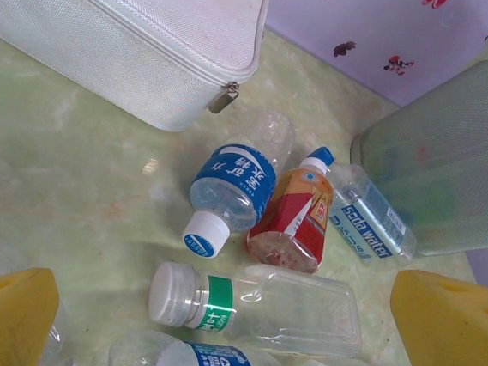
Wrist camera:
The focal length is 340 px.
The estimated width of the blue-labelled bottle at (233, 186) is 5.9 cm.
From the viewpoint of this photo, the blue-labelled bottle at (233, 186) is 25.3 cm away.
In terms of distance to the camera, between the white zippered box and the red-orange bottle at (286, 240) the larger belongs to the red-orange bottle.
